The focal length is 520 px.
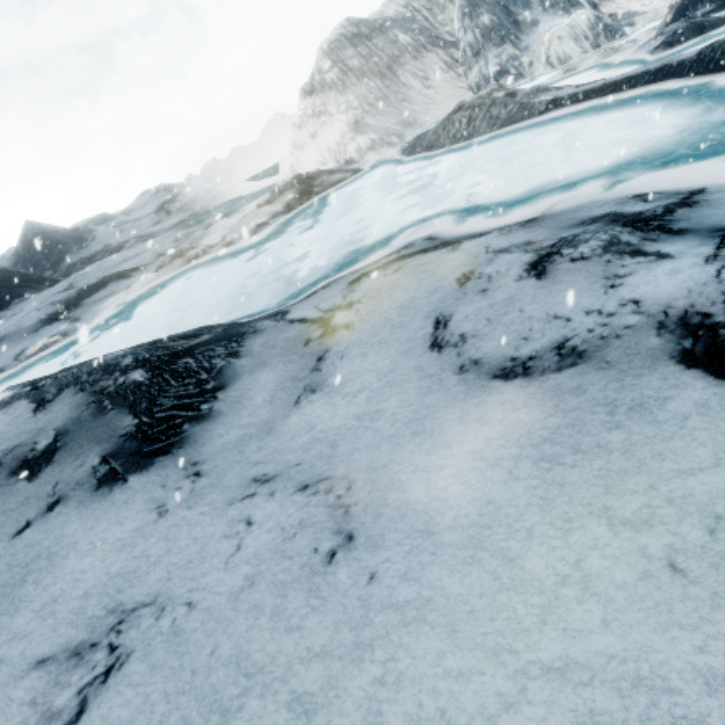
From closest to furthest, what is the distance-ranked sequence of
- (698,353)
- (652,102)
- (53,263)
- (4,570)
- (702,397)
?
(702,397), (698,353), (4,570), (652,102), (53,263)

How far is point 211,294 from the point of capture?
13.4 m

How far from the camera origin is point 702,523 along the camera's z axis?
219 centimetres

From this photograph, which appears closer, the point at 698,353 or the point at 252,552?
the point at 698,353

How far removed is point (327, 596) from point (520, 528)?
3.62 ft

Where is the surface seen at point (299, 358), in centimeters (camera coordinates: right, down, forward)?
(-70, -5, 616)

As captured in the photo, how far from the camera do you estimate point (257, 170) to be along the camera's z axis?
45051mm

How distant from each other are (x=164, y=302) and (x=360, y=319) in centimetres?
1029

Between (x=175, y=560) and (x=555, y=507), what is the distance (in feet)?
8.38

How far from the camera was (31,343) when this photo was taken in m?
15.8

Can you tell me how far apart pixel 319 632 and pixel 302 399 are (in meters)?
2.69

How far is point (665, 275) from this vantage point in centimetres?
357

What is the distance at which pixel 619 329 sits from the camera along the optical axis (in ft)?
11.2

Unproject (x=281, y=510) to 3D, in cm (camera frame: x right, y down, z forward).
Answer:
(-54, 101, 366)

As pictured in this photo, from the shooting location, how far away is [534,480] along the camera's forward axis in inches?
114

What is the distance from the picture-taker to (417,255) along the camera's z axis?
6819 millimetres

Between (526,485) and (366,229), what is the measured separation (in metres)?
9.85

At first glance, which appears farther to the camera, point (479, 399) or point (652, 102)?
point (652, 102)

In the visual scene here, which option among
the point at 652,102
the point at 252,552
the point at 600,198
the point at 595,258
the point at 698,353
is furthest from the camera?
the point at 652,102

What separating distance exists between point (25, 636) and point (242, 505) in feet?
5.16

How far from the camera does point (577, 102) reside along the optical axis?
39.3 ft

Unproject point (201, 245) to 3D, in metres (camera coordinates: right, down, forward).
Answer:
(-5.16, -3.82, 17.65)
